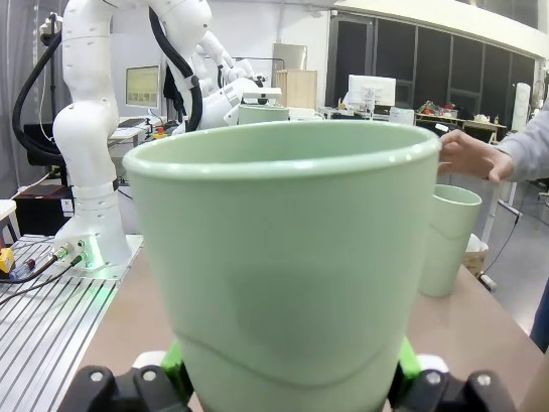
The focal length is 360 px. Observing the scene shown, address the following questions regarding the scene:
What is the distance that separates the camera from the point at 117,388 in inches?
3.51

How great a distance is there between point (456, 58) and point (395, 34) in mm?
1257

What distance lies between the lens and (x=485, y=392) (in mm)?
80

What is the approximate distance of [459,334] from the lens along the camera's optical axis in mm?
432

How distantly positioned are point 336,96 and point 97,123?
5520 millimetres

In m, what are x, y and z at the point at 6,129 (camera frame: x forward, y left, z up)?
(3.415, 3.200, 0.930)

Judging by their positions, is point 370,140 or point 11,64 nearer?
point 370,140

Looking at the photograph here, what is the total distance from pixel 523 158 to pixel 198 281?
599 mm

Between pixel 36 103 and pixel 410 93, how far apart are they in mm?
5784

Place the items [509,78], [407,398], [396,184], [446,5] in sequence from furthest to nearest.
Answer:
[509,78] → [446,5] → [407,398] → [396,184]

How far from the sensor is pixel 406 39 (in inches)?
212.56

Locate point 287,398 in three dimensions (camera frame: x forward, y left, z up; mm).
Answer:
(80, -3, -47)

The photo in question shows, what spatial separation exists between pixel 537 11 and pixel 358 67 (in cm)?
406.6

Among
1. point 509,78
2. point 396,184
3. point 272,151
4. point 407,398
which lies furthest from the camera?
point 509,78

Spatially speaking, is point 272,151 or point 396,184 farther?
point 272,151

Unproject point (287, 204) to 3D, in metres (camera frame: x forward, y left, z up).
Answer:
(0.061, -0.002, 0.000)

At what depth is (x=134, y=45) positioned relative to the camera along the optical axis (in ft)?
13.16

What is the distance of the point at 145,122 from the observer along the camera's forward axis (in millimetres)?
2737

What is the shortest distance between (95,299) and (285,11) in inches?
220.57

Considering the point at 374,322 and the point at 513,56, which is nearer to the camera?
the point at 374,322

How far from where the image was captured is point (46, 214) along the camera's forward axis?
6.813 ft

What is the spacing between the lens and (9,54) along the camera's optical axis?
10.470 feet

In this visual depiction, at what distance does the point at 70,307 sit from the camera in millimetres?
664
